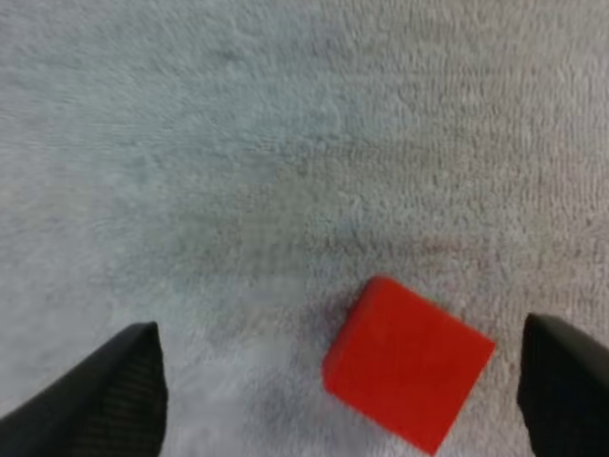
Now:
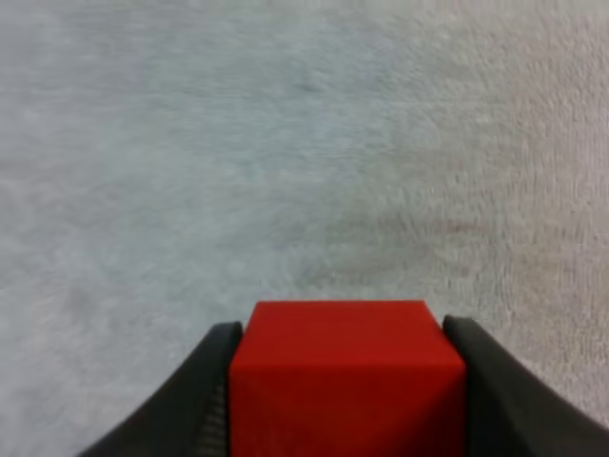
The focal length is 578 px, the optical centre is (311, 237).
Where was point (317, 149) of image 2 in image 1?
[242, 141]
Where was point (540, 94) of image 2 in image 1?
[546, 63]
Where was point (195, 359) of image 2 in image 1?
on the gripper
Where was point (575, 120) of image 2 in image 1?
[592, 98]
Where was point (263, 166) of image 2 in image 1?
[165, 167]
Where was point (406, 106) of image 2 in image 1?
[365, 80]
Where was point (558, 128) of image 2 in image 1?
[570, 109]
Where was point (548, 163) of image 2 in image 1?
[557, 158]
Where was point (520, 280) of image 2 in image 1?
[520, 318]
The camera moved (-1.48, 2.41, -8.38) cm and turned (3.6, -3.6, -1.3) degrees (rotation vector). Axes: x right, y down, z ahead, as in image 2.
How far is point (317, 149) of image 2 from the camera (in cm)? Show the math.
In image 1: (242, 141)
Lens distortion: small
Without the rotation = (242, 141) rotated by (-3.6, 3.6, 1.3) degrees = (281, 177)
Parallax in x = 281 - 317 = -36 px
Pixels from centre = 281 - 311 = -30 px
Depth = (focal length × move right - pixels from centre × move ahead) / parallax = (578 × (-1.48) - (-30) × (-8.38)) / (-36) = (-855.44 - 251.4) / (-36) = -1106.84 / (-36) = 30.7 cm
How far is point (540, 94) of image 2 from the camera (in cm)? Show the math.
In image 1: (546, 63)
Lens distortion: small
Without the rotation = (546, 63) rotated by (-3.6, 3.6, 1.3) degrees = (589, 103)
Parallax in x = 589 - 540 = 49 px
Pixels from centre = 589 - 311 = 278 px
Depth = (focal length × move right - pixels from centre × move ahead) / parallax = (578 × (-1.48) - 278 × (-8.38)) / 49 = (-855.44 - (-2329.64)) / 49 = 1474.2 / 49 = 30.1 cm
